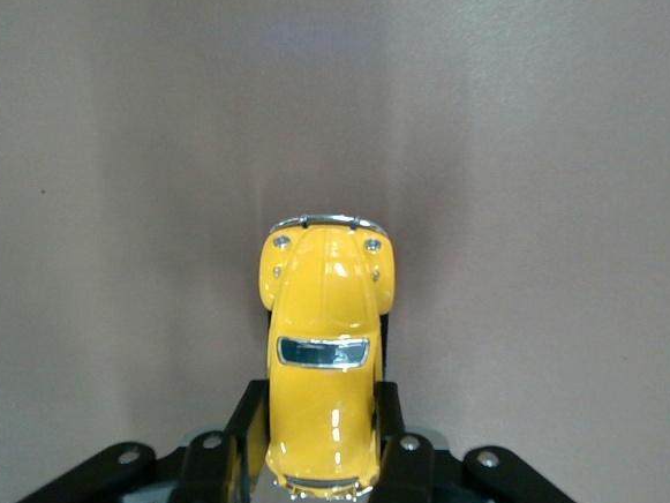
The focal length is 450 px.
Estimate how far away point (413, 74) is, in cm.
15.9
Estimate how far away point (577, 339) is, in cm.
17.3
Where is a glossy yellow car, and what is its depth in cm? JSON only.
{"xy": [326, 265], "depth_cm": 14.5}
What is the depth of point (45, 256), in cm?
18.0
